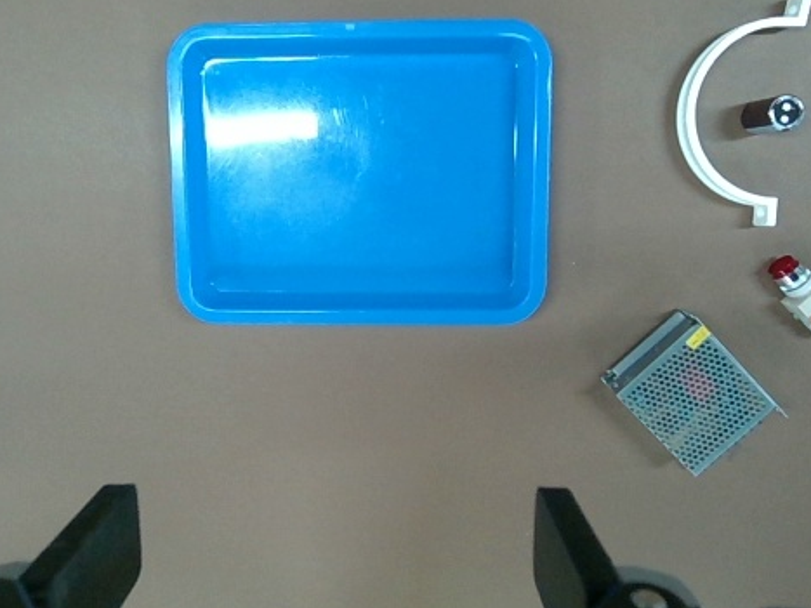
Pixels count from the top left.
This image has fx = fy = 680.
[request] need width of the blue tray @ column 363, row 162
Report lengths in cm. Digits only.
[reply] 33.2
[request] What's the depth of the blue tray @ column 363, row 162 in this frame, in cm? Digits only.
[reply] 61.9
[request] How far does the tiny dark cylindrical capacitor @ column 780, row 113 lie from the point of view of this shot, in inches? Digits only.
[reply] 21.8
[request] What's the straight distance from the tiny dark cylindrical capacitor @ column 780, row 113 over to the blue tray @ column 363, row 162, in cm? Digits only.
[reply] 35.4
